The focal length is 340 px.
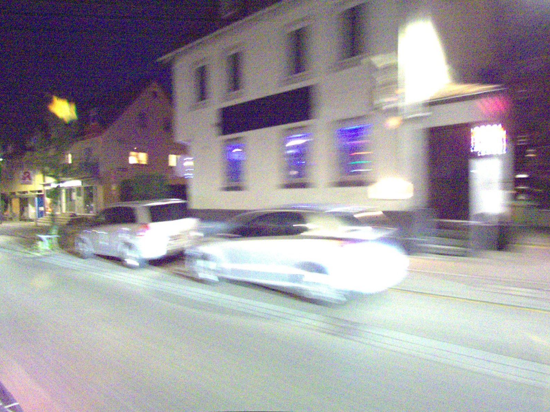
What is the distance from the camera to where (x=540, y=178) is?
16943 millimetres

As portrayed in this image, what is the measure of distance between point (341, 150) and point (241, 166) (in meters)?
3.89

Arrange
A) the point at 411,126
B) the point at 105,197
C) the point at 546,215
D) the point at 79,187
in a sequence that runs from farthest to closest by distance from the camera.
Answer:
the point at 79,187
the point at 105,197
the point at 546,215
the point at 411,126

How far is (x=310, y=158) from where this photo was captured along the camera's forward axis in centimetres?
1016

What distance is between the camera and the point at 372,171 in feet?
29.9

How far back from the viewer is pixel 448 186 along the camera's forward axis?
10888 mm

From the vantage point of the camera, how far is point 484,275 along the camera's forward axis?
21.2 ft

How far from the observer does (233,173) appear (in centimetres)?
1232

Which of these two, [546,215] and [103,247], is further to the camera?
[546,215]

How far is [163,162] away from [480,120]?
85.9 feet

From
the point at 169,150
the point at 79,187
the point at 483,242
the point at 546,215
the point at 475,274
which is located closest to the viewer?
the point at 475,274

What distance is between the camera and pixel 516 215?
11159 mm

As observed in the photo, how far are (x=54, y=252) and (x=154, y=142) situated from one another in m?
18.9

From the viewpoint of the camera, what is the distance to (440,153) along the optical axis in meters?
10.2

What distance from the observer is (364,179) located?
9.24m

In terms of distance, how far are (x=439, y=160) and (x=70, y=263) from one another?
35.9ft

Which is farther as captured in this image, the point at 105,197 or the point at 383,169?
the point at 105,197

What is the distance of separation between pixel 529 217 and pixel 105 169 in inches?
1009

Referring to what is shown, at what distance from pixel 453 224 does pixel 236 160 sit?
22.8 ft

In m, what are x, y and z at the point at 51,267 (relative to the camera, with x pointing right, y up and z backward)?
(-5.86, -1.58, -8.67)

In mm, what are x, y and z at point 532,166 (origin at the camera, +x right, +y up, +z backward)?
(11069, 1651, -15445)

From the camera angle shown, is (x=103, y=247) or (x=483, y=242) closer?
(x=483, y=242)

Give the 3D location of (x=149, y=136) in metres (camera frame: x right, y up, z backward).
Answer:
(-10.72, 5.79, -28.61)
